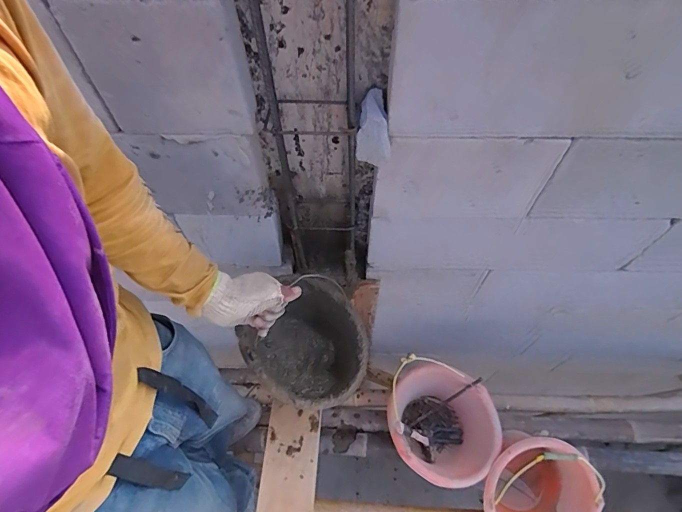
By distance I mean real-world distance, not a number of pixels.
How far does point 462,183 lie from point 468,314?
1.839 ft

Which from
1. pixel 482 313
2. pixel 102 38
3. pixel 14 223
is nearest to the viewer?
pixel 14 223

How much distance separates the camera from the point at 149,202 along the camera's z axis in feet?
1.540

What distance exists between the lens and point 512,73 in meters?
0.510

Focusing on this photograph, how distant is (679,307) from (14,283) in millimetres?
1388

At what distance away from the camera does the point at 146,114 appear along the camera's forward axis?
58.1 cm

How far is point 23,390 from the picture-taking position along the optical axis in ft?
0.702

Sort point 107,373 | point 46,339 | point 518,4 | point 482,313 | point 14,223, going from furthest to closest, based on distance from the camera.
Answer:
point 482,313
point 518,4
point 107,373
point 46,339
point 14,223

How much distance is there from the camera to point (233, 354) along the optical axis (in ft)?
4.101

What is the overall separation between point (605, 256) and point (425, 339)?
2.009 ft

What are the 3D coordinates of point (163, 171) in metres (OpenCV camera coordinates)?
(-0.306, -0.145, 0.683)

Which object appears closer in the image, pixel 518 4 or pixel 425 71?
pixel 518 4

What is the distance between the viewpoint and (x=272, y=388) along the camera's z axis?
25.96 inches

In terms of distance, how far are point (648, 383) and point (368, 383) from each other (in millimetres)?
1135

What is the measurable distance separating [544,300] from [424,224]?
48.2 cm

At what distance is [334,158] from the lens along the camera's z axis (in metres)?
0.753

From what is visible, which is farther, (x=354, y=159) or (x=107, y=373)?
(x=354, y=159)

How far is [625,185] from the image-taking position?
673mm

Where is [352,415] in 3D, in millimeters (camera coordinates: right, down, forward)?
(34, 487, 1209)

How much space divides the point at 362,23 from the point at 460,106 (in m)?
0.179

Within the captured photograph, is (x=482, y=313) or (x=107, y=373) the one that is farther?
(x=482, y=313)

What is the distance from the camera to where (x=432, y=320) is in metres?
1.187

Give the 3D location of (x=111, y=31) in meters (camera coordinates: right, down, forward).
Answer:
(-0.280, -0.274, 0.482)
